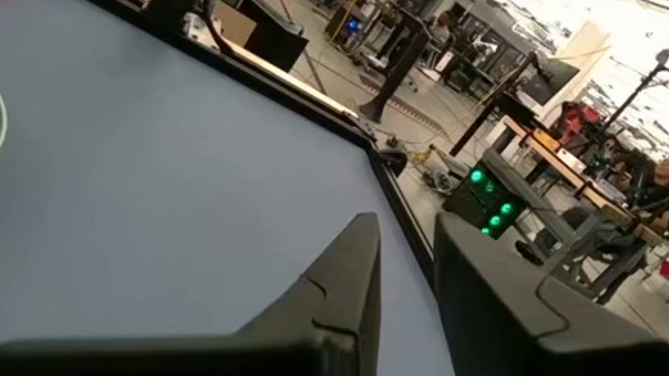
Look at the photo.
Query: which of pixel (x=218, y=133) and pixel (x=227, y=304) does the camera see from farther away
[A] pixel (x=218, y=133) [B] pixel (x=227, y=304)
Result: [A] pixel (x=218, y=133)
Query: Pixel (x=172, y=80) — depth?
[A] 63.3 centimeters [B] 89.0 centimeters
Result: [A] 63.3 centimeters
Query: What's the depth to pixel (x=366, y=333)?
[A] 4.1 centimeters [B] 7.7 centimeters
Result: [B] 7.7 centimeters
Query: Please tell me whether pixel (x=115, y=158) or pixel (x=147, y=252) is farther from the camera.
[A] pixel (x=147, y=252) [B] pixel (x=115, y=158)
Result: [B] pixel (x=115, y=158)
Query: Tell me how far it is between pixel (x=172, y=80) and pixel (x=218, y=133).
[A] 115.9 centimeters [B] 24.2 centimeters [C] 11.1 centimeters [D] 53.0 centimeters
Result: [C] 11.1 centimeters
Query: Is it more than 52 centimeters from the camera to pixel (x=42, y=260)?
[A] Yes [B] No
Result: [B] No
